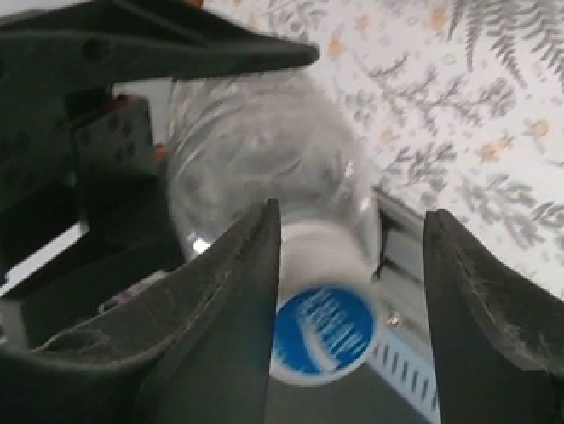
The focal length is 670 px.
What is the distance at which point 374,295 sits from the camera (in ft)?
0.51

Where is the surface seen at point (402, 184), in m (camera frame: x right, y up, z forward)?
(0.086, 0.019, 0.472)

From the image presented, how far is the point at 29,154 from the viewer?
0.24 metres

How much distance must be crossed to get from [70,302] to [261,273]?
14.7cm

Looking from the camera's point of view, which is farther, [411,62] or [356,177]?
[411,62]

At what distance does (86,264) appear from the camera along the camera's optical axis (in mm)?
247

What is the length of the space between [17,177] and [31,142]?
0.042ft

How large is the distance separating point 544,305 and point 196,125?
0.506 feet

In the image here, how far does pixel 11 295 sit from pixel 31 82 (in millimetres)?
72

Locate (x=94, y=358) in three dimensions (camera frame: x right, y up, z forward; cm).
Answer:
(-1.8, -1.4, 7.1)

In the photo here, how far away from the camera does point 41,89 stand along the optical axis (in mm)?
214

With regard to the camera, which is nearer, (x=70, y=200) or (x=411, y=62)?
(x=70, y=200)

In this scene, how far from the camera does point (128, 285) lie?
25.8 cm

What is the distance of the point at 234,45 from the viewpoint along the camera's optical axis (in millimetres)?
240

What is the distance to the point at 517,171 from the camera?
38.2 centimetres

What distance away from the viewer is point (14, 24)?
0.21 meters

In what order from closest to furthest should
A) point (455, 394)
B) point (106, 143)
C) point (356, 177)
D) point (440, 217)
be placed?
point (455, 394) < point (440, 217) < point (356, 177) < point (106, 143)

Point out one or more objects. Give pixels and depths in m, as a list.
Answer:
- cap (328, 332): 0.155 m
